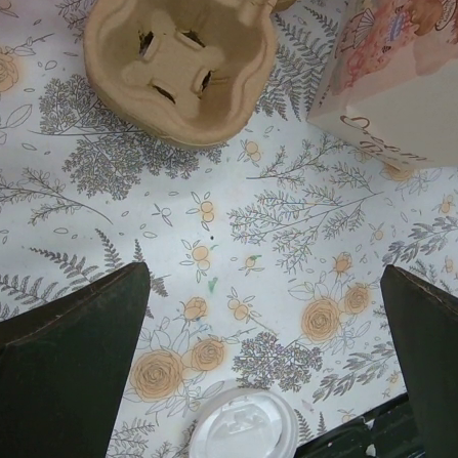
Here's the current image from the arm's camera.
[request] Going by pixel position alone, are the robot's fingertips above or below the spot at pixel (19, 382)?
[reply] above
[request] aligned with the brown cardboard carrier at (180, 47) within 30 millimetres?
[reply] no
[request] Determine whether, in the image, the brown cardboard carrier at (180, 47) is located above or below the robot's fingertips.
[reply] above
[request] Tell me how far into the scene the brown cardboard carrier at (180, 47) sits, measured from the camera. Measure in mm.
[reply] ~275 millimetres
